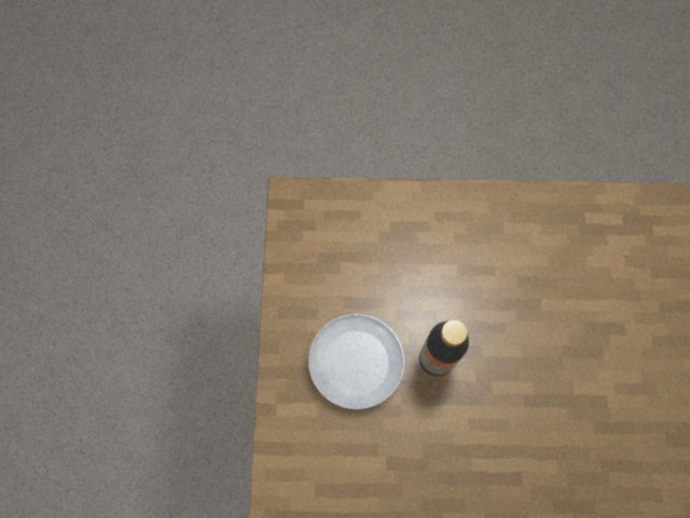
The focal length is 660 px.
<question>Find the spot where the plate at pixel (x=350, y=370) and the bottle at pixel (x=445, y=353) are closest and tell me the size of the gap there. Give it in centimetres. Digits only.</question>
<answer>2.4</answer>
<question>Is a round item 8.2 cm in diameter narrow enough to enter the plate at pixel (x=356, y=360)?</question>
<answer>Yes.</answer>
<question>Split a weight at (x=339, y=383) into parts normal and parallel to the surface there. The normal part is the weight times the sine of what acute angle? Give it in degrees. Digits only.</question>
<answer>88</answer>
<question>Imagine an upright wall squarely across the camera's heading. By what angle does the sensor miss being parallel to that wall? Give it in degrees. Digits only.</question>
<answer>70</answer>
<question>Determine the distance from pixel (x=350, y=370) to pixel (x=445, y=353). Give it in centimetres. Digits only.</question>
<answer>16.9</answer>
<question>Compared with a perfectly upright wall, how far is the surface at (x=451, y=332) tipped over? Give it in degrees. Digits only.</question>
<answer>90</answer>
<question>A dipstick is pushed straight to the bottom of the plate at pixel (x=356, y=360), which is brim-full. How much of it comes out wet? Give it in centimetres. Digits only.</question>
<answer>1.6</answer>
